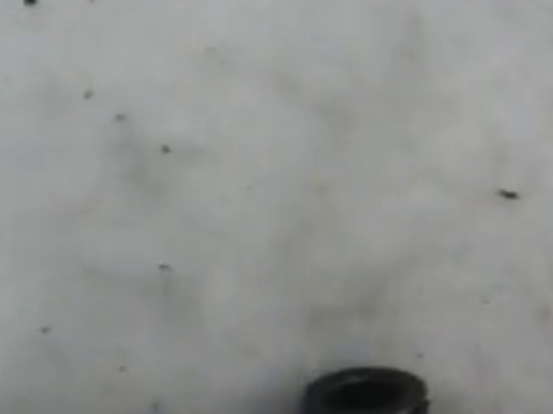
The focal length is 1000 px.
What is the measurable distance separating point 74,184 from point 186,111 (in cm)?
1.8

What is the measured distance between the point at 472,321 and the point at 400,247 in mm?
16

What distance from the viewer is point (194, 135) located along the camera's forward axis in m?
0.135

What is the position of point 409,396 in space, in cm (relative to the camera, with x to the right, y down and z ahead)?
(1.8, 2.6, 13.4)

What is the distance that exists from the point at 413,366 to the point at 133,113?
0.055 m

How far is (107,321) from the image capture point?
5.46 inches

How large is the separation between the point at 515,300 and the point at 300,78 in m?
0.047

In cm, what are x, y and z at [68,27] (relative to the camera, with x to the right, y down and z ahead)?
(-2.6, -2.3, 13.0)

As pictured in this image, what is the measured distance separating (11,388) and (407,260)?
0.057m

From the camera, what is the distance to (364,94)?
138 mm

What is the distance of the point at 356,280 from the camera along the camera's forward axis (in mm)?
143

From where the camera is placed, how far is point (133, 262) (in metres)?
0.138

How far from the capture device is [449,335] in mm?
147

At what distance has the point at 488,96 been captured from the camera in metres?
0.141

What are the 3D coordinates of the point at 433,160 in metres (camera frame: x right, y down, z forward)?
(0.022, -0.007, 0.141)

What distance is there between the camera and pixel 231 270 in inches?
5.50

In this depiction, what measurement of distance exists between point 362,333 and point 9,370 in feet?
0.161

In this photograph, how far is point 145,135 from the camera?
13.4 centimetres
